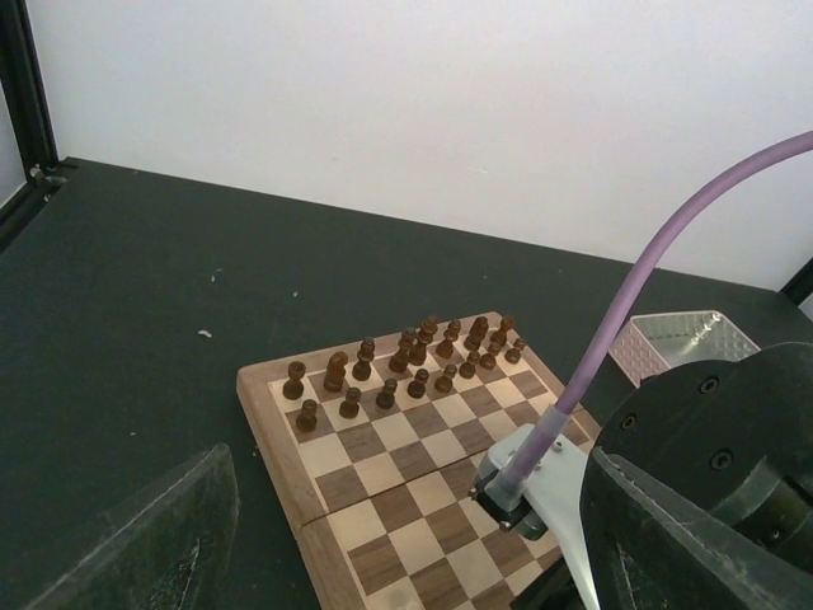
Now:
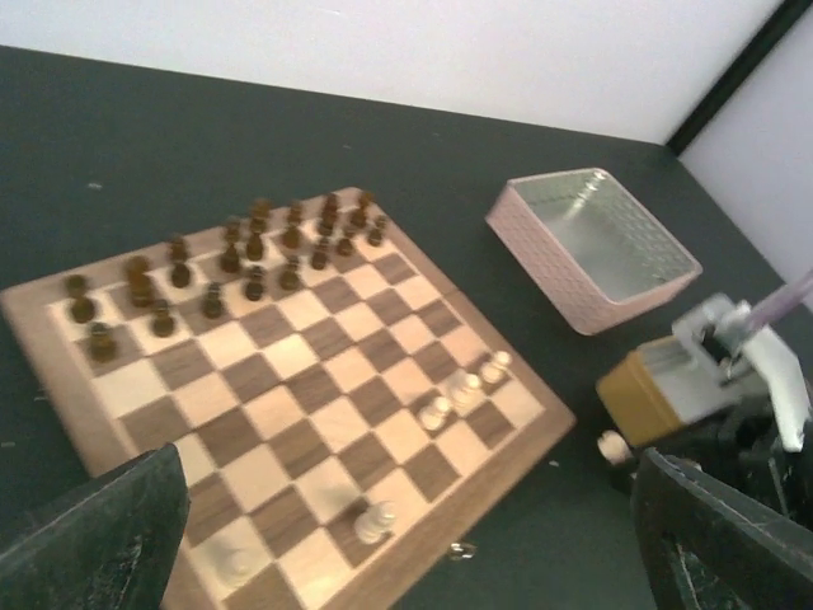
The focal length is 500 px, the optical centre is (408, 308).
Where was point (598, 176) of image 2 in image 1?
[714, 317]
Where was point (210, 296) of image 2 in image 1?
[387, 389]
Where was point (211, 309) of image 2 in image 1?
[384, 400]
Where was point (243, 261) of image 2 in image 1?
[408, 364]
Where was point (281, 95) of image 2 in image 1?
[432, 232]
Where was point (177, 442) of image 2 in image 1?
[356, 505]
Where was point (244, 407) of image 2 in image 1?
[408, 484]
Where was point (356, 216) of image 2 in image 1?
[498, 336]
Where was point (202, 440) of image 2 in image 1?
[375, 506]
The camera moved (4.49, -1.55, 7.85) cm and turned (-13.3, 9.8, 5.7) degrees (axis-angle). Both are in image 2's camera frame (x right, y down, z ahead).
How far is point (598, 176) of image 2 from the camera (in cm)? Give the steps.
In image 1: (714, 317)
Lens distortion: small
Corrected for the turn = (714, 317) rotated by (13.3, -9.8, -5.7) degrees = (607, 178)
Disparity in x = 607 − 598 = 9 px, too small to triangulate
Depth ≈ 59.9 cm
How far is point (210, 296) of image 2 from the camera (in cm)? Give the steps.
In image 1: (387, 389)
Lens distortion: small
Corrected for the turn = (387, 389) rotated by (13.3, -9.8, -5.7) degrees = (303, 279)
Disparity in x = 303 − 210 = 93 px
Pixels from centre = 303 − 408 = -105 px
Depth = (focal length × move right − pixels from centre × move ahead) ÷ disparity = (500 × 4.49 − (-105) × 7.85) ÷ 93 = (2245 − (-824.25)) ÷ 93 = 3069.25 ÷ 93 = 33.0 cm
